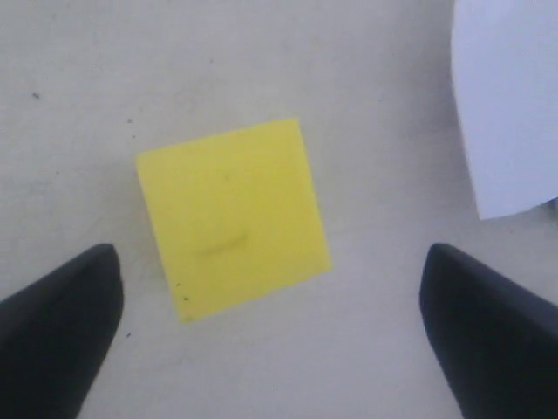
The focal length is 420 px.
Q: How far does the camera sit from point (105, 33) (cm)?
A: 19.2 cm.
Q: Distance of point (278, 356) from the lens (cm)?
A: 21.7 cm.
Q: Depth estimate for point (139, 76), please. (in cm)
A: 19.7 cm.
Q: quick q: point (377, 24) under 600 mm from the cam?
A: Yes.
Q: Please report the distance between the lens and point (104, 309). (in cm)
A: 10.6 cm.
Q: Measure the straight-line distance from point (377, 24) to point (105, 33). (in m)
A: 0.141 m.
